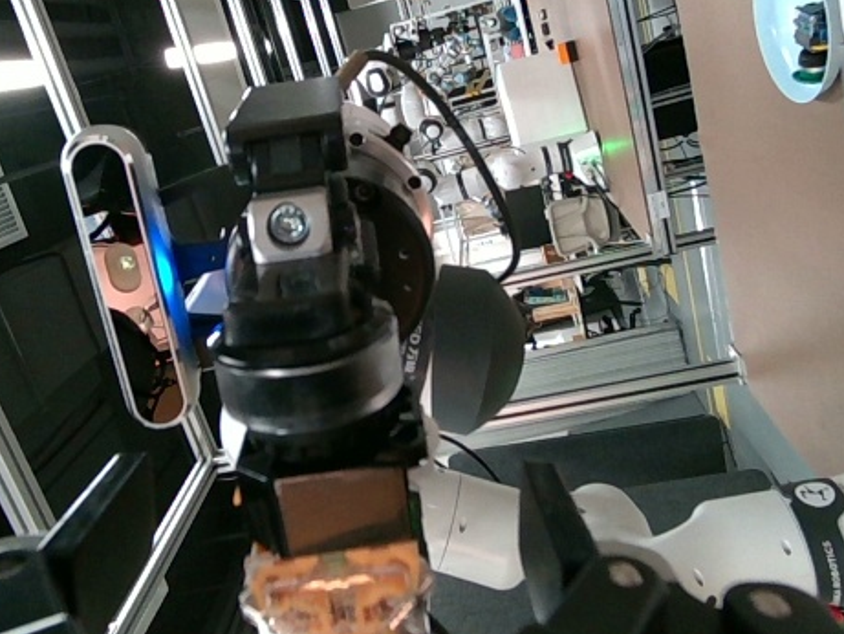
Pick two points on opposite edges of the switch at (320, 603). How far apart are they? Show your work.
Real size ≈ 4.1 cm
Edge pixels: (253, 609), (428, 595)
Size in pixels = √((428 − 253)² + (609 − 595)²) = 176 px
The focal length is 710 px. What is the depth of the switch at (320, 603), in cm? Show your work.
Depth = focal length × real size / size in pixels = 710 × 4.1 / 176 = 16.5 cm
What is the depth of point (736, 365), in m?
1.35
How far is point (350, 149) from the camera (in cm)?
26.4
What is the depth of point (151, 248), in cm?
26.9
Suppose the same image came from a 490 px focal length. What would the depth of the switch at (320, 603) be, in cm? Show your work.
Depth = focal length × real size / size in pixels = 490 × 4.1 / 176 = 11.4 cm
